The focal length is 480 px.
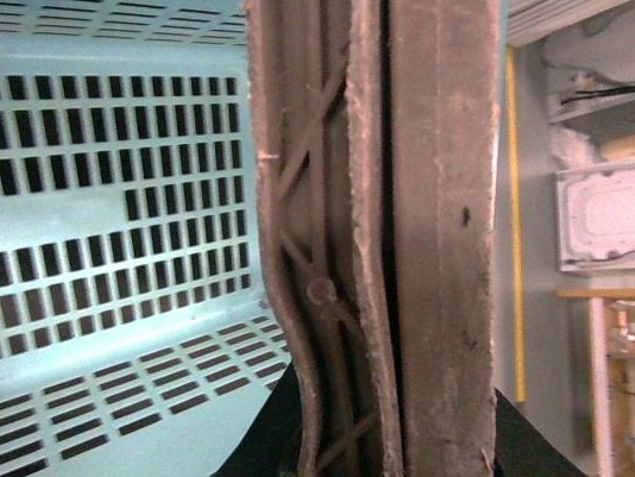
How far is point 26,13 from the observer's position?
229mm

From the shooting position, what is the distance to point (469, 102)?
0.073 metres

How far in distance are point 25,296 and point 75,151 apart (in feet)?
0.316

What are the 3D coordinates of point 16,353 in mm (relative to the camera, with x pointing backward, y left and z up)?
(-302, 191, -73)

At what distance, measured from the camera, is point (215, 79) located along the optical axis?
1.109 ft

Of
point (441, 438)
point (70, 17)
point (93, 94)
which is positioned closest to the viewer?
point (441, 438)

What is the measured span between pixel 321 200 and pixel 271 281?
0.053ft

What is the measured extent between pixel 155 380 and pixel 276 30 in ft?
0.957

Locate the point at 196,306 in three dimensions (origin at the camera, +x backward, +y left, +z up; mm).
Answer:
(-365, 92, -52)

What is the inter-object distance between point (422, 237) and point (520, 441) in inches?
1.45

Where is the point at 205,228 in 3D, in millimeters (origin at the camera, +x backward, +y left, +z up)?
(-358, 84, 7)

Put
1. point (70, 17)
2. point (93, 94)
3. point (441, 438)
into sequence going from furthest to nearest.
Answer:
1. point (93, 94)
2. point (70, 17)
3. point (441, 438)

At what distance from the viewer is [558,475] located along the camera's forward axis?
68 millimetres

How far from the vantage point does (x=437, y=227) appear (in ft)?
0.246

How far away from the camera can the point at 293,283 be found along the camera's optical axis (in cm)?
8.2

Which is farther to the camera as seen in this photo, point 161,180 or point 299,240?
point 161,180

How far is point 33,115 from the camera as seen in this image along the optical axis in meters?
0.282

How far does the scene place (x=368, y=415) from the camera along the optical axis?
7.6 cm

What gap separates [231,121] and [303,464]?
0.312m

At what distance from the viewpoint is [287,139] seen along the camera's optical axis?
0.263 feet

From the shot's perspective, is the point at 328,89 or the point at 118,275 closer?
the point at 328,89

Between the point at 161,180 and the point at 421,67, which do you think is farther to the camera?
the point at 161,180

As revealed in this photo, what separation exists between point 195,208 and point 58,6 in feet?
0.518
